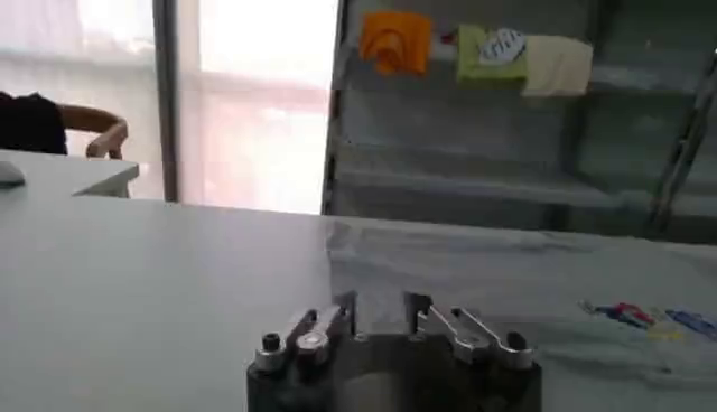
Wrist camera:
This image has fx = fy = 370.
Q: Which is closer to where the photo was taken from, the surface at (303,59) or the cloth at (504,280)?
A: The cloth at (504,280).
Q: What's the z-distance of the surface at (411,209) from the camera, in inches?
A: 58.0in.
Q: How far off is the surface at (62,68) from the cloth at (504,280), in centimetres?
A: 189.0cm.
